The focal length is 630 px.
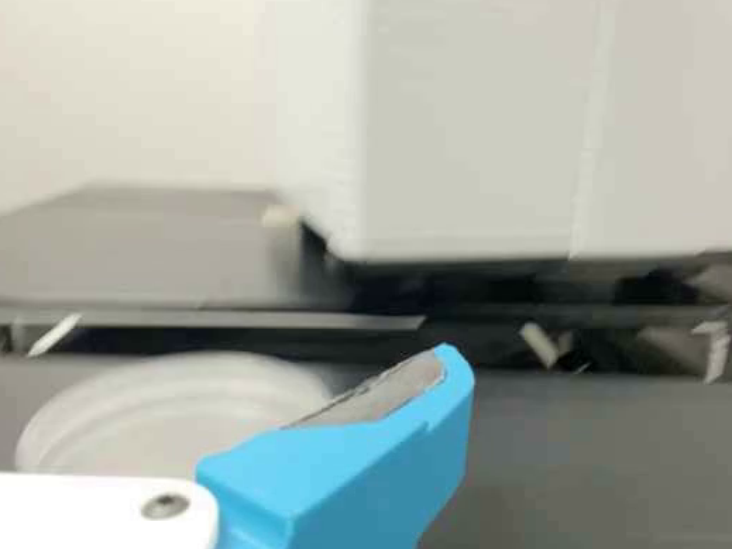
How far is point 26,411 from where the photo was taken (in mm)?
246

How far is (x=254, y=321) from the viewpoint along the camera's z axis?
1.270ft

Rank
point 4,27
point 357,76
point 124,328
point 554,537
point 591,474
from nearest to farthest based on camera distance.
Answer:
point 554,537, point 591,474, point 357,76, point 124,328, point 4,27

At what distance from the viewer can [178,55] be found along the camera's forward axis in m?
0.93

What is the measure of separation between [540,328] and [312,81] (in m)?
0.20

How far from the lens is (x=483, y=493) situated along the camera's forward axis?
0.20m

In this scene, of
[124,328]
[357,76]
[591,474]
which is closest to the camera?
[591,474]

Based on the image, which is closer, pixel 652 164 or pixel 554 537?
pixel 554 537

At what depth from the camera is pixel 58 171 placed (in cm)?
96.8

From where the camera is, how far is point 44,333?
0.39 m

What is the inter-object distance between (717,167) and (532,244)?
0.349 feet

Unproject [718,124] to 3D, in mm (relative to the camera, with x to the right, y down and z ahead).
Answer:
(183, -78, 333)

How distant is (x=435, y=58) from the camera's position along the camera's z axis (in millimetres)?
303

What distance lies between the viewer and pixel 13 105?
3.085ft

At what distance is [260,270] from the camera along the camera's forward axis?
478mm

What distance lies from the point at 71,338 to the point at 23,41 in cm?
71.4

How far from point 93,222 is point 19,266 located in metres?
0.19

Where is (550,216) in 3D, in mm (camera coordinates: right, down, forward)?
(97, -30, 335)

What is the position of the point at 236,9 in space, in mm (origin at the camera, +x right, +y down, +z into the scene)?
(-184, -376, 909)

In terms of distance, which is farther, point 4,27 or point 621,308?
point 4,27

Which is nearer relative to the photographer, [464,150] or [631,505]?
[631,505]

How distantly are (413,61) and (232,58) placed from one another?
697mm

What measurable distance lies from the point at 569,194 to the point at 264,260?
0.26 m
